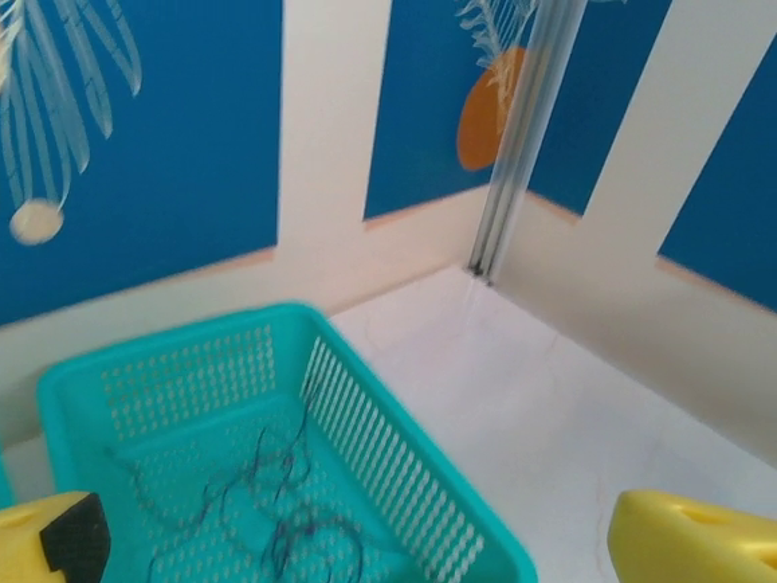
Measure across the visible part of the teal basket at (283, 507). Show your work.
True size ≈ 28.9 cm
Opposite edges: (55, 474), (459, 474)
Apparent size = 459 − 55 = 404 px
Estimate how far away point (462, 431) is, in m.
0.569
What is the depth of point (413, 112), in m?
0.609
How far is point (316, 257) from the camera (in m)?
0.636
